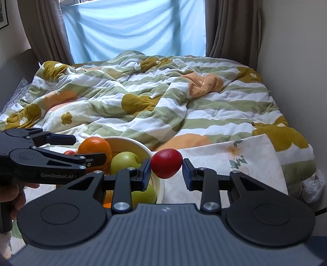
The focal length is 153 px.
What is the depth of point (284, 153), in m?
0.35
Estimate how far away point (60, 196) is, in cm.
5.4
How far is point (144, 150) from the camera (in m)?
0.25
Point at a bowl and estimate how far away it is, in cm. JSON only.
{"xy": [133, 141], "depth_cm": 26.6}
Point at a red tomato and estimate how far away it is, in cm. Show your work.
Pixel: (167, 163)
Endpoints: (154, 174), (177, 150)
Apparent span = √((177 − 154)² + (174 − 150)²) = 33 px
Actual span ≈ 3.1 cm
Distance = focal length × actual span / apparent span = 153 × 3.1 / 33 = 14.4 cm
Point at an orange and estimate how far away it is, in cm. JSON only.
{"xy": [95, 147], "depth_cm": 20.9}
